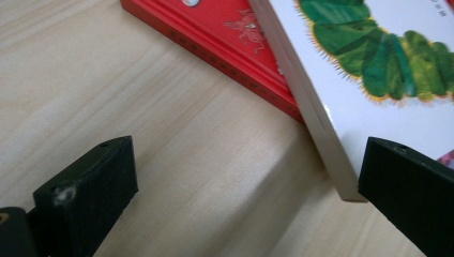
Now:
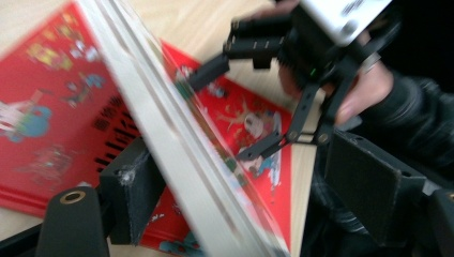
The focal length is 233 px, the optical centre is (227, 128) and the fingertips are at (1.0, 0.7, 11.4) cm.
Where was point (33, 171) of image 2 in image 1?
[240, 30]
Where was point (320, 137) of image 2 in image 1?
out of view
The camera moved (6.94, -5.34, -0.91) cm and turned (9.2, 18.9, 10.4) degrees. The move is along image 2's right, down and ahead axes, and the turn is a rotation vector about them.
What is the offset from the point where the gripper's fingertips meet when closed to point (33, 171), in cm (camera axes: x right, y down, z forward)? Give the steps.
Same point in image 1: (240, 30)
Lens distortion: small
Corrected for the turn = (240, 30) rotated by (-9.2, -18.9, -10.4) degrees = (148, 74)
Parallax in x = 148 − 33 = 115 px
Pixels from centre = 148 − 227 = -79 px
Depth = (focal length × move right − pixels from centre × move ahead) ÷ parallax = (233 × 6.94 − (-79) × (-0.91)) ÷ 115 = (1617.02 − 71.89) ÷ 115 = 1545.13 ÷ 115 = 13.4 cm
Right of the camera = (x − centre x) × depth ÷ focal length = (33 − 227) × 13.4 ÷ 233 = -11.2 cm
Down from the camera = (y − centre y) × depth ÷ focal length = (171 − 128) × 13.4 ÷ 233 = 2.5 cm
Offset = (right, down, depth) − fingertips = (-11.2, 2.5, 13.4) − (1.0, 0.7, 11.4) = (-12.2, 1.8, 2.0) cm
Would the fingertips close on that exact spot? no
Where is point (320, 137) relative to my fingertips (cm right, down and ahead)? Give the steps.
Same point in image 1: out of view, so can't triangulate
Estimated depth ≈ 17.9 cm
Right of the camera = (x − centre x) × depth ÷ focal length = (320 − 227) × 17.9 ÷ 233 = 7.1 cm
Down from the camera = (y − centre y) × depth ÷ focal length = (137 − 128) × 17.9 ÷ 233 = 0.7 cm
Offset = (right, down, depth) − fingertips = (7.1, 0.7, 17.9) − (1.0, 0.7, 11.4) = (6.1, 0.0, 6.5) cm
Would the fingertips close on that exact spot? no
